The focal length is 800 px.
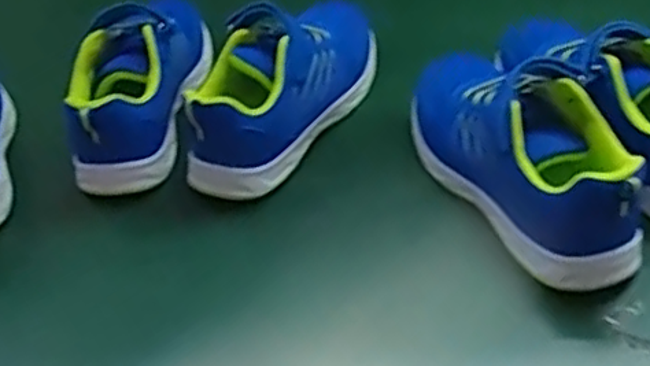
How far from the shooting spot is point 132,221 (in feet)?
2.040

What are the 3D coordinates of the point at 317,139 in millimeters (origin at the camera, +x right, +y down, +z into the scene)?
(-6, -35, 638)

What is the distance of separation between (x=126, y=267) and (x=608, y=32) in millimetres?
398

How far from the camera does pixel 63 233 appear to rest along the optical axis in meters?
0.624

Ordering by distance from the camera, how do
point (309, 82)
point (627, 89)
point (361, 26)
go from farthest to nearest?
point (361, 26)
point (309, 82)
point (627, 89)

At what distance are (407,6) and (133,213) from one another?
0.617 meters

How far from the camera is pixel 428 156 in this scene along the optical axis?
586 mm

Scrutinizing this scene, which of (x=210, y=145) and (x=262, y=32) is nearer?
(x=210, y=145)

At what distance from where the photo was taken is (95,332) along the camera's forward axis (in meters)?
0.664

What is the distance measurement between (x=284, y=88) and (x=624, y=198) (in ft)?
0.841

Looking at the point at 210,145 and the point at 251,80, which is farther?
the point at 251,80

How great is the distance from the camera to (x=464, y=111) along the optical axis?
556mm

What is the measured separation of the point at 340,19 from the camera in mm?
674

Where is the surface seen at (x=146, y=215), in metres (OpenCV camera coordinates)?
(-0.139, 0.025, 0.623)

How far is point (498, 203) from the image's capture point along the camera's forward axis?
0.516 m

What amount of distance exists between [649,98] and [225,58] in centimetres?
31.1

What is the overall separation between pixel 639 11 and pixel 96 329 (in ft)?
2.763

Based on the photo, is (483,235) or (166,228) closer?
(483,235)

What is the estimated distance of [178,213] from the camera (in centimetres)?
62.4

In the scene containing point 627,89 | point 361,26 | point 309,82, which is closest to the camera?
point 627,89

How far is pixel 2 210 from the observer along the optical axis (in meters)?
0.602

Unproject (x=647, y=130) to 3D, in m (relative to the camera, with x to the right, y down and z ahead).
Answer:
(0.209, -0.034, 0.509)

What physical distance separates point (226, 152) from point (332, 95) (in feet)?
0.358
